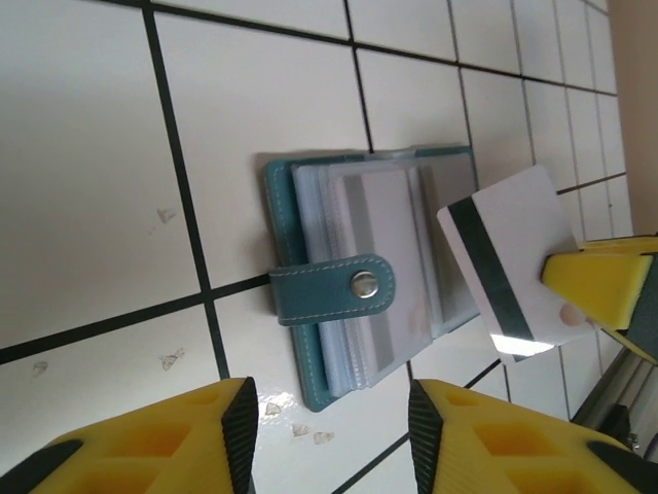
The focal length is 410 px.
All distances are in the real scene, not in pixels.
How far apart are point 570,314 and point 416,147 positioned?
0.381 ft

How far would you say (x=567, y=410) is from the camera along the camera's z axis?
1.165 feet

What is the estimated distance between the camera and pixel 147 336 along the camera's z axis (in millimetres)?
129

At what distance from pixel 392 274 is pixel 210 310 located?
0.066m

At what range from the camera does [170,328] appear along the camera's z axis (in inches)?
5.28

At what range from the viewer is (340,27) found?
0.194 m

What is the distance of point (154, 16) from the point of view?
136 millimetres

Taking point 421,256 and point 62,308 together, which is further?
point 421,256

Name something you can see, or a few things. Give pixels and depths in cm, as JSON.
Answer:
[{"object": "card holder", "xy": [370, 238], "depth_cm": 18.5}, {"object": "pale credit card", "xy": [503, 257], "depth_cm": 19.3}]

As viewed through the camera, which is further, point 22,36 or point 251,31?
point 251,31

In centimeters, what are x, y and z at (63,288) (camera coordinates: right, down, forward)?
(-7.5, 1.1, 11.5)

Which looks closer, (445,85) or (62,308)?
(62,308)

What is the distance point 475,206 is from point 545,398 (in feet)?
0.732

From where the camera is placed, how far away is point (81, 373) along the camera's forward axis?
0.117m

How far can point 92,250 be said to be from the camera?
0.120 m

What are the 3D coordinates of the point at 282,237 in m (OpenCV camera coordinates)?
(-0.018, -0.005, 0.159)

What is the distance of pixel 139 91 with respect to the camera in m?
0.132

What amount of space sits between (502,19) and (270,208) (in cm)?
27.2
